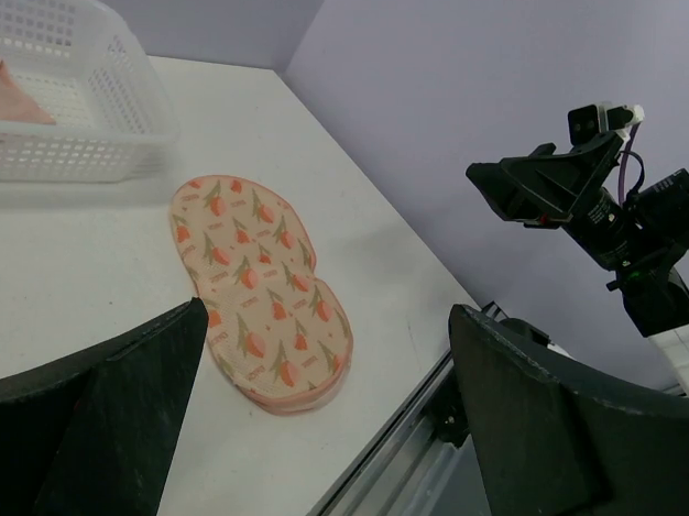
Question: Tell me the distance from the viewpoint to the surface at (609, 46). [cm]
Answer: 66.9cm

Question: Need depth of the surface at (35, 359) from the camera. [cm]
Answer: 35.5cm

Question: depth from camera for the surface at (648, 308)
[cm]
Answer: 44.8cm

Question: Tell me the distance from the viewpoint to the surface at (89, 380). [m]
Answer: 0.082m

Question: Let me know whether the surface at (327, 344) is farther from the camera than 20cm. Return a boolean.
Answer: True

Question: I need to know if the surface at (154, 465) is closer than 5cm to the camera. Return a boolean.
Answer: False

